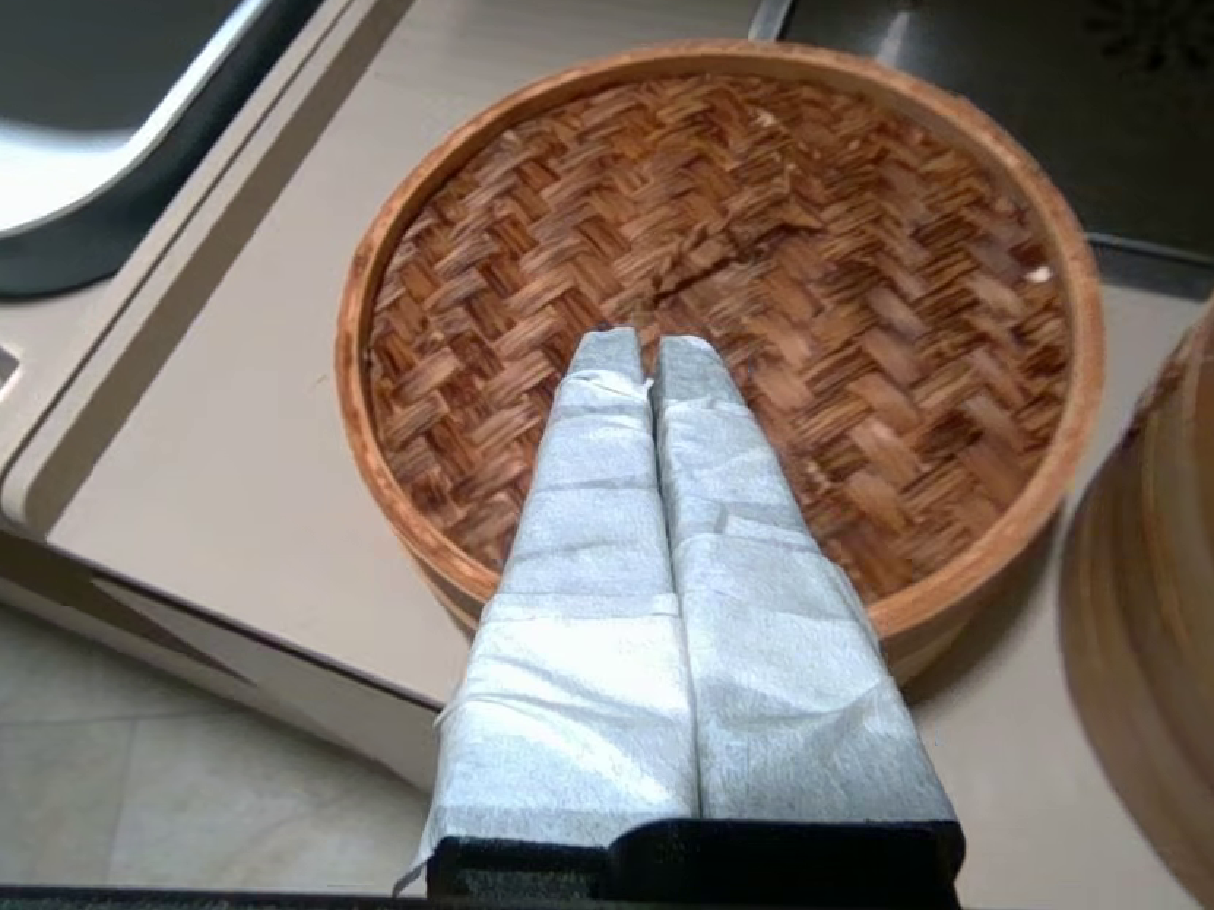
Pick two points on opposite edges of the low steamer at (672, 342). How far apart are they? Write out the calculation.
Physical size ~ 26.8 cm
Opposite edges: (340, 299), (1101, 399)
Apparent size = sqrt((1101 - 340)**2 + (399 - 299)**2) = 768 px
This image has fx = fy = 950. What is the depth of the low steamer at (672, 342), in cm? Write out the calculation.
Distance = focal length * physical size / apparent size = 950 * 26.8 / 768 = 33.2 cm
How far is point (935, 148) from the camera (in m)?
0.377
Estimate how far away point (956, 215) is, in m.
0.356
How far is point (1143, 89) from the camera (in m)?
0.498
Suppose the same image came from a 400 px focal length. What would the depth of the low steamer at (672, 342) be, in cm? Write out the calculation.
Distance = focal length * physical size / apparent size = 400 * 26.8 / 768 = 14.0 cm
